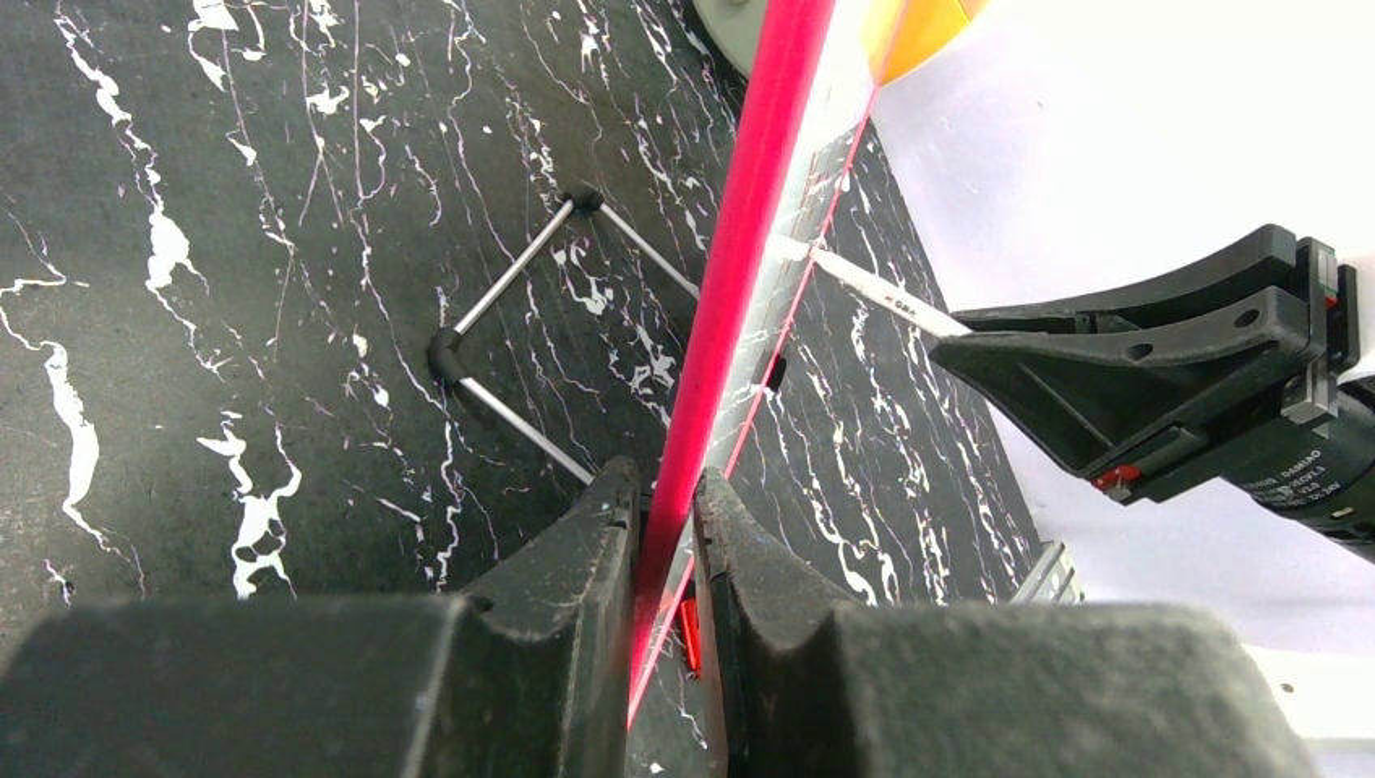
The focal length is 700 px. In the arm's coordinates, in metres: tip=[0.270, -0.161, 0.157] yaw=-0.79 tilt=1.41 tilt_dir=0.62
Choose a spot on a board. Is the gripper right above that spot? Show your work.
Board: pixel (743, 260)
Going straight down, the gripper lands at: (364, 582)
Error right in the picture ≈ -0.045 m (measured parallel to the ground, though from here the point appears right of the landing spot)
Error up in the picture ≈ 0.002 m
Picture right, in the arm's axes = (cos(yaw), sin(yaw)) = (cos(-0.79), sin(-0.79)) = (0.704, -0.710)
Picture up, in the arm's axes = (-sin(yaw), cos(yaw)) = (0.710, 0.704)
Move = error right · picture right + error up · picture up = -0.045 · (0.704, -0.710) + 0.002 · (0.710, 0.704) = (-0.030, 0.033) m
Target = tip + move = (0.270, -0.161) + (-0.030, 0.033) = (0.240, -0.128) m
Distance to move = √((-0.030)² + 0.033²) = 0.045 m
Lined up (within 0.02 m)? 0.045 ≥ 0.02, so no
